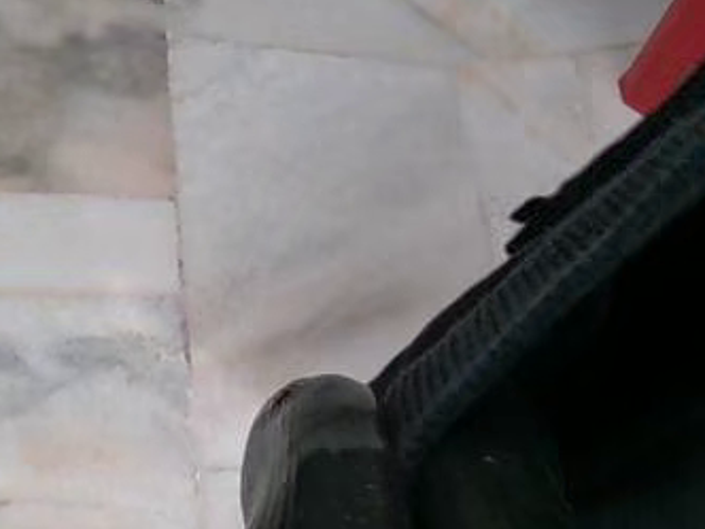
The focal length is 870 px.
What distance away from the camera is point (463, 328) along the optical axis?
7.5 cm

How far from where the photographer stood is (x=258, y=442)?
3.48 inches

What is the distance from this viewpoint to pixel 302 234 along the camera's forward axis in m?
0.893

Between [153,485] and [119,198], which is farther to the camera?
[119,198]

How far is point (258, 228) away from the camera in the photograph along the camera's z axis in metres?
0.894

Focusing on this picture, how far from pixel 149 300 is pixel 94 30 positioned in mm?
358

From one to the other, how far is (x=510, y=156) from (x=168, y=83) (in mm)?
386

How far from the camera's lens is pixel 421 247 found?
2.937 feet

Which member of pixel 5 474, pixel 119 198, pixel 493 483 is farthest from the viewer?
pixel 119 198

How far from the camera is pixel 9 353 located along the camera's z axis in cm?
81.3

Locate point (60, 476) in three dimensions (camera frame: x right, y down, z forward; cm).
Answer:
(-26.5, 19.3, 75.6)

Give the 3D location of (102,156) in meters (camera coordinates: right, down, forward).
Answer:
(-0.266, -0.114, 0.928)

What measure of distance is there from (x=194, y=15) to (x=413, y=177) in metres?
0.330

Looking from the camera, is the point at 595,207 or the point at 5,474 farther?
the point at 5,474

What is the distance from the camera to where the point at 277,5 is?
104.1 cm

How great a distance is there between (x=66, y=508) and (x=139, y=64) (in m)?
0.506

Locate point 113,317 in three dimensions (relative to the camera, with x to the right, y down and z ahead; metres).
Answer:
(-0.234, 0.053, 0.836)

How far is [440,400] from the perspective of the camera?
0.232 feet

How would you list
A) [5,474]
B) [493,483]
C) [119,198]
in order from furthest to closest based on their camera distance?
[119,198]
[5,474]
[493,483]

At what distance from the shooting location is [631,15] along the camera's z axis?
3.454 feet

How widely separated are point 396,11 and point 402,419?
1020mm

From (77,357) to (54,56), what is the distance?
377 mm

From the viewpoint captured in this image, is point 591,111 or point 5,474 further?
point 591,111
